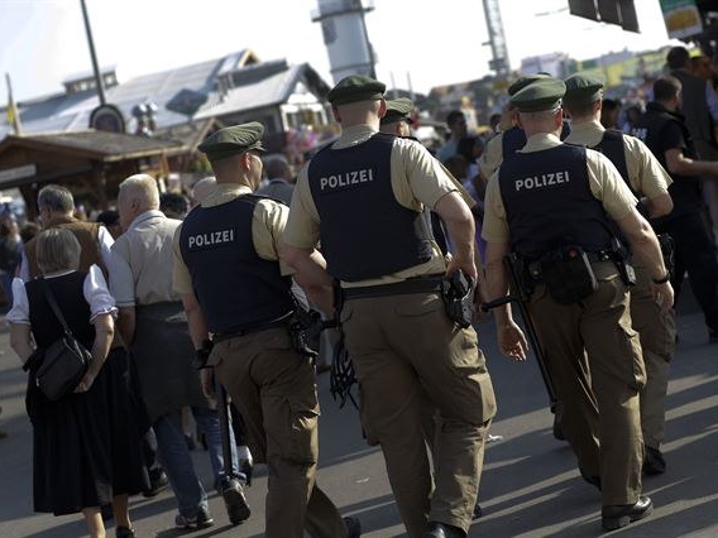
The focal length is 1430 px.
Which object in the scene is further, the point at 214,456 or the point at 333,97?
the point at 214,456

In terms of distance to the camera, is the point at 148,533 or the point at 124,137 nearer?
the point at 148,533

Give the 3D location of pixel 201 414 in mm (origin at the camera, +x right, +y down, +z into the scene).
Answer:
(-900, 835, 8196)

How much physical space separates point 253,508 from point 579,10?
11.9 m

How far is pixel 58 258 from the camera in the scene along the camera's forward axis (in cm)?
713

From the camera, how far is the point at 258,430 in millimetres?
6442

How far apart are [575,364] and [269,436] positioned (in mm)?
1391

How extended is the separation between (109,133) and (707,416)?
84.3 ft

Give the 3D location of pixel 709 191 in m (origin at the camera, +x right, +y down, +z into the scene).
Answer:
(3.57, -0.79, 14.57)

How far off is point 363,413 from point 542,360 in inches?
35.3

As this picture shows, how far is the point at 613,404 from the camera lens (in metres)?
6.14

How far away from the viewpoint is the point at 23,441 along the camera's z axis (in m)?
12.5

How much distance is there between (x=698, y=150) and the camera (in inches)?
539

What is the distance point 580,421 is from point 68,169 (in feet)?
81.1

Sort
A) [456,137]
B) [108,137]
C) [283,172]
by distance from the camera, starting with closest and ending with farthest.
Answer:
[283,172] < [456,137] < [108,137]

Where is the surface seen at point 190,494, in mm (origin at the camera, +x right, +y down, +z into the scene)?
(-922, 1233, 7837)

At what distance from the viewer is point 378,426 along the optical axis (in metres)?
5.99

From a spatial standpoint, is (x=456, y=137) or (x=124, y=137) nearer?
(x=456, y=137)

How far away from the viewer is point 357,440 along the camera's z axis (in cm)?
962

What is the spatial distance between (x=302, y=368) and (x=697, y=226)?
4439 mm

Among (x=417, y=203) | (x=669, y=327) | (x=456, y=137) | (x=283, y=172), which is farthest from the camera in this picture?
(x=456, y=137)

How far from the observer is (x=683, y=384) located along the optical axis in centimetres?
909

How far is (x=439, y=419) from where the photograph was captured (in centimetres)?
658
